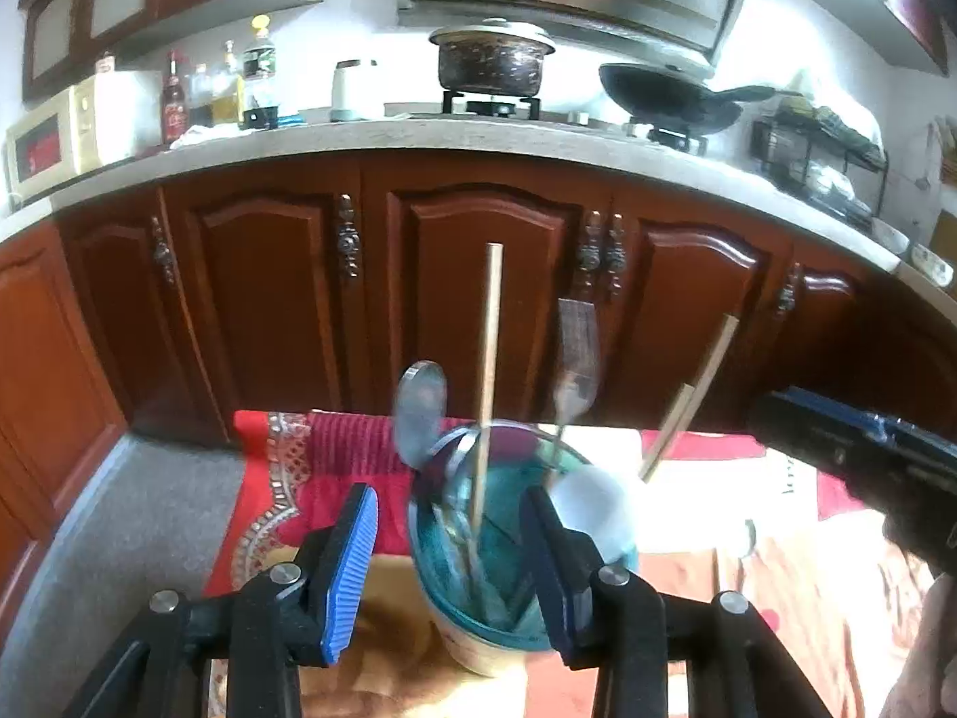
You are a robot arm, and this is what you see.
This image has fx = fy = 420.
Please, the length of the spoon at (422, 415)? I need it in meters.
approx. 0.048m
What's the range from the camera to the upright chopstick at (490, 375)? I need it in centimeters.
approx. 21.6cm
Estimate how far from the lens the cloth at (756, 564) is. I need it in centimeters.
approx. 29.1cm
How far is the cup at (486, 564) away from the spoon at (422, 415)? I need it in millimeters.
approx. 101mm
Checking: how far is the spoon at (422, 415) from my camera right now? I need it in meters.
approx. 0.178m
